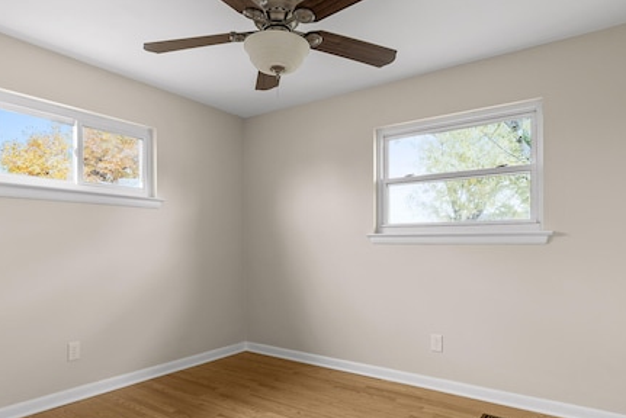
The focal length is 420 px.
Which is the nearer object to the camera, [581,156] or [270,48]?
[270,48]

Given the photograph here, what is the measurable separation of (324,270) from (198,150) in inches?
66.0

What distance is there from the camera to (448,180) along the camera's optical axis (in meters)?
3.45

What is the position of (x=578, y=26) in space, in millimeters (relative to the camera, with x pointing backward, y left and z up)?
(-2822, -1640, 1122)

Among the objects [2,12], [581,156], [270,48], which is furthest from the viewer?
[581,156]

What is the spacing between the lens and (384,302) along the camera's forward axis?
3562 mm

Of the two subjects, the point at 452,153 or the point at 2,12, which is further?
the point at 452,153

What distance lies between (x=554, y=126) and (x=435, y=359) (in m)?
1.88

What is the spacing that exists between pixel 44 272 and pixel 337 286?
2.36 meters

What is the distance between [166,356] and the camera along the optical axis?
3562 mm

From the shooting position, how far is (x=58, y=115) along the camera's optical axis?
301 cm

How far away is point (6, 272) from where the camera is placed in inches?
101

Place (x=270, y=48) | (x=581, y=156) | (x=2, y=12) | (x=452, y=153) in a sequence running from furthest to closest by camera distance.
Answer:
(x=452, y=153)
(x=581, y=156)
(x=2, y=12)
(x=270, y=48)

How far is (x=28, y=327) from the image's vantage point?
2648mm

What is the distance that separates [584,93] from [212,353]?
366cm

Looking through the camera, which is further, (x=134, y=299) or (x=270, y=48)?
(x=134, y=299)

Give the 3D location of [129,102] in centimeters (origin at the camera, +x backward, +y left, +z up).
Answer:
(-343, 152, 87)

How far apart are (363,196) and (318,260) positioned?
0.74m

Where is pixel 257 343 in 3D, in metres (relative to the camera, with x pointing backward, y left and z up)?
(-4.32, 0.60, -1.43)

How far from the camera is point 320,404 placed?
2.92 meters

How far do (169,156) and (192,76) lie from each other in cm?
74

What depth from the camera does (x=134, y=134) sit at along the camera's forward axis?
3536mm

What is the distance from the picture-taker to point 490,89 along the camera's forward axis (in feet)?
10.6
